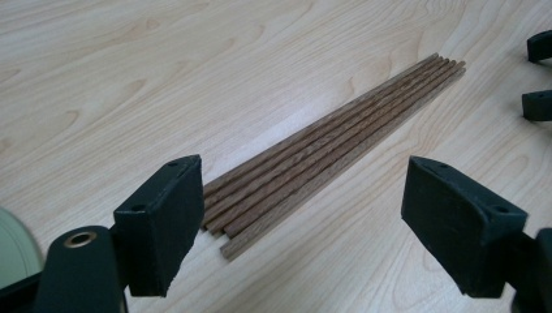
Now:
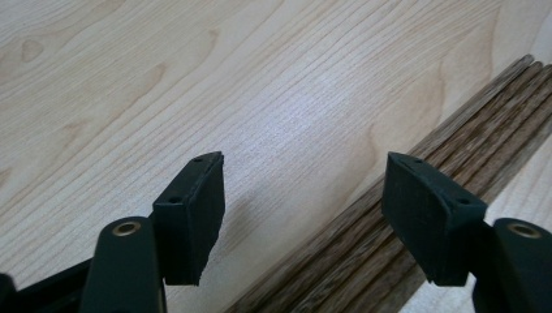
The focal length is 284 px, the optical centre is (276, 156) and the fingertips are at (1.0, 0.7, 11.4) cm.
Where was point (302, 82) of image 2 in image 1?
[312, 56]
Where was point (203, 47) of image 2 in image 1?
[256, 33]
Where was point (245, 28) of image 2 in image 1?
[280, 26]
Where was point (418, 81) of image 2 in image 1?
[377, 60]
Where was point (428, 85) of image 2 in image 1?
[383, 63]
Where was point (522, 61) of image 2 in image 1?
[433, 56]
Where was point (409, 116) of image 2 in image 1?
[372, 75]
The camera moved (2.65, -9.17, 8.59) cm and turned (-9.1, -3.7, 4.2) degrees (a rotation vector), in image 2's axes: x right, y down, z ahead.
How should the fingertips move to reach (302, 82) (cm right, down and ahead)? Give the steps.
Match in image 1: (312, 56)
Lens distortion: small
With the camera's turn undone = (312, 56) rotated by (9.1, 3.7, -4.2) degrees = (324, -3)
Shift in y = -3 − 82 = -85 px
Pixels from centre = -3 − 156 = -159 px
Depth = (focal length × move down − pixels from centre × move ahead) / shift = (284 × (-9.17) − (-159) × 8.59) / (-85) = (-2604.28 − (-1365.81)) / (-85) = -1238.47 / (-85) = 14.6 cm
Right of the camera = (x − centre x) × depth / focal length = (302 − 276) × 14.6 / 284 = 1.3 cm
Down from the camera = (y − centre y) × depth / focal length = (82 − 156) × 14.6 / 284 = -3.8 cm
From the fingertips = (right, down, depth) − fingertips = (1.3, -3.8, 14.6) − (1.0, 0.7, 11.4) = (0.3, -4.5, 3.2) cm
Would closing now pinch that exact spot? no
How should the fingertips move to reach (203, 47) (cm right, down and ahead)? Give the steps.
Match in image 1: (256, 33)
Lens distortion: small
With the camera's turn undone = (256, 33) rotated by (9.1, 3.7, -4.2) degrees = (262, -23)
Shift in y = -23 − 47 = -70 px
Pixels from centre = -23 − 156 = -179 px
Depth = (focal length × move down − pixels from centre × move ahead) / shift = (284 × (-9.17) − (-179) × 8.59) / (-70) = (-2604.28 − (-1537.61)) / (-70) = -1066.67 / (-70) = 15.2 cm
Right of the camera = (x − centre x) × depth / focal length = (203 − 276) × 15.2 / 284 = -3.9 cm
Down from the camera = (y − centre y) × depth / focal length = (47 − 156) × 15.2 / 284 = -5.8 cm
From the fingertips = (right, down, depth) − fingertips = (-3.9, -5.8, 15.2) − (1.0, 0.7, 11.4) = (-4.9, -6.5, 3.8) cm
Would closing now pinch that exact spot? no
